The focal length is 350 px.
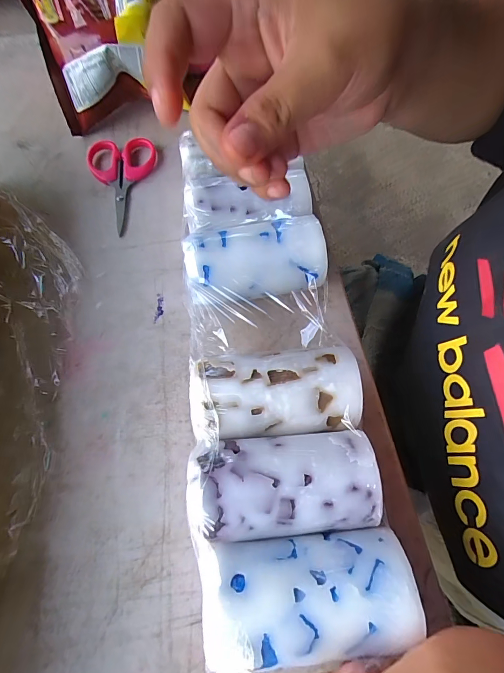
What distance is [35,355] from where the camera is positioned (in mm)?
253

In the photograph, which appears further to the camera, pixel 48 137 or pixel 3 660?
pixel 48 137

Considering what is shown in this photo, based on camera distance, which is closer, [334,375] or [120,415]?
[334,375]

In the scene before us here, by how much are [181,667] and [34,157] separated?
0.422m

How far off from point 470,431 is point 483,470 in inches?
0.98

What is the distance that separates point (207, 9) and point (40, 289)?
0.219m

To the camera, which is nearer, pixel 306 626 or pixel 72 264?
pixel 306 626

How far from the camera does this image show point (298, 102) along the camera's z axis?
147 millimetres

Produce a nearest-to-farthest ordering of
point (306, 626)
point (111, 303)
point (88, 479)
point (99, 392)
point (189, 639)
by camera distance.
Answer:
1. point (306, 626)
2. point (189, 639)
3. point (88, 479)
4. point (99, 392)
5. point (111, 303)

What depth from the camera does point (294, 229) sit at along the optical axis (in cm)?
24.5

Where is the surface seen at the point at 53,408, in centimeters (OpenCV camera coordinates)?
(-13.0, 4.8, 23.7)

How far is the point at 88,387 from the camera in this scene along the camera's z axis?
245mm

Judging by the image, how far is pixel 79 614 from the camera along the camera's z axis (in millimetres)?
186

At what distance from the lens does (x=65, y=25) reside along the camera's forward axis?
1.064 feet

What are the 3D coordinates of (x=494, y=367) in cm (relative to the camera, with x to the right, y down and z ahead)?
(14.8, 1.9, 20.9)

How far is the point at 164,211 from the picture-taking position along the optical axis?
0.313 meters

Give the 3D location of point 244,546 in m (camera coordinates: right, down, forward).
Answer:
(-0.003, 0.103, 0.168)

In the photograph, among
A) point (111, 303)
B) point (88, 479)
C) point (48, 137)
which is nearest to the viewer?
point (88, 479)

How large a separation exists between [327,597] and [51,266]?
290 mm

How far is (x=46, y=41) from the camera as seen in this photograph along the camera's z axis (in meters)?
0.330

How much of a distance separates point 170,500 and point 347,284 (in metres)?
0.341

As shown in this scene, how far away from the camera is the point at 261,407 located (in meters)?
0.189

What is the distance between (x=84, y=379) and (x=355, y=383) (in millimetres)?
180
